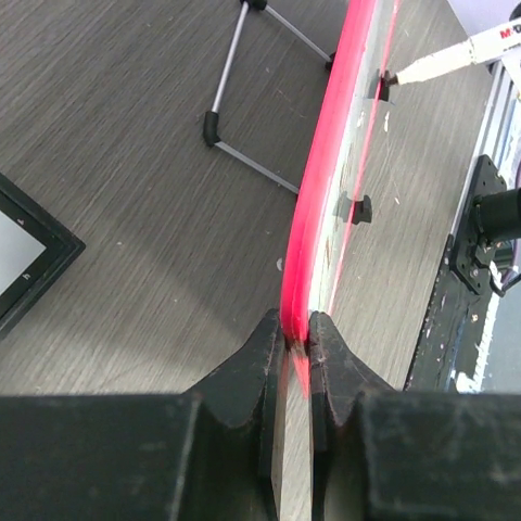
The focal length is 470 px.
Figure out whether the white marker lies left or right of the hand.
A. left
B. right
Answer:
B
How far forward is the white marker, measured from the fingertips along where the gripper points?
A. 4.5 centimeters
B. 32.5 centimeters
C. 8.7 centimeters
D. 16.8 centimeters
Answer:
C
